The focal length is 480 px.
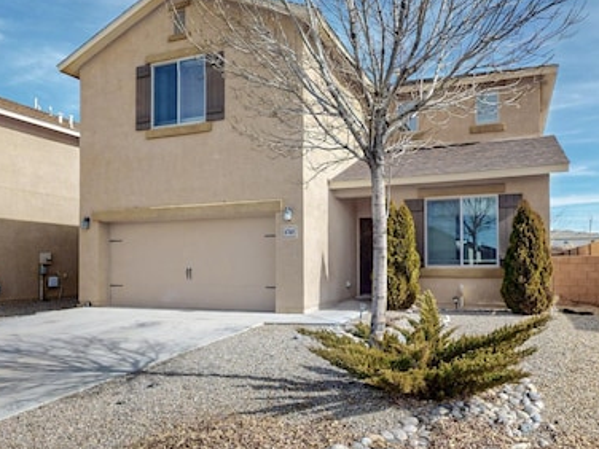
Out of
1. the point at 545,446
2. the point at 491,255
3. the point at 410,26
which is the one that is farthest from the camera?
the point at 491,255

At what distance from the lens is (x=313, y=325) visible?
8.65 metres

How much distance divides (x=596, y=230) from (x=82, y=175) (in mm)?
41801

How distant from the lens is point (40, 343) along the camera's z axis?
8055 mm

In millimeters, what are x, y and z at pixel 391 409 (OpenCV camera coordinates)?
(808, 1620, 4089)

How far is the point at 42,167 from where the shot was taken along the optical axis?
53.7 feet

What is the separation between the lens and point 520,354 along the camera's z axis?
164 inches

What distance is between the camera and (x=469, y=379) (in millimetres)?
3909

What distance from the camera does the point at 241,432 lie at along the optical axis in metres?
3.74

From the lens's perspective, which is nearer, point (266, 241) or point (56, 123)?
point (266, 241)

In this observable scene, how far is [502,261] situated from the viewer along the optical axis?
10.2 meters

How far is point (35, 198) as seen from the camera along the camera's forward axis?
52.9 ft

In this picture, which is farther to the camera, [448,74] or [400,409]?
[448,74]

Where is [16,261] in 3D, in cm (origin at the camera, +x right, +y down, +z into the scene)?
(-864, 118, 1554)

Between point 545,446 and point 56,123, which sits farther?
point 56,123

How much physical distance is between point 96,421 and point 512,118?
12047 mm

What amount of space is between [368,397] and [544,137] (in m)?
9.90

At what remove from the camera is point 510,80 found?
11.6m

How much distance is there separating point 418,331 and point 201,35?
8.92m

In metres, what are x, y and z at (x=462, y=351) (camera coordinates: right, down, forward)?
(1.60, 1.24, 4.55)

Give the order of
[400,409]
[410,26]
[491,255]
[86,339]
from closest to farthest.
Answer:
[400,409] < [410,26] < [86,339] < [491,255]

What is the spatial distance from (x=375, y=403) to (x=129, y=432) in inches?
82.5

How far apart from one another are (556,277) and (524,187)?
3202mm
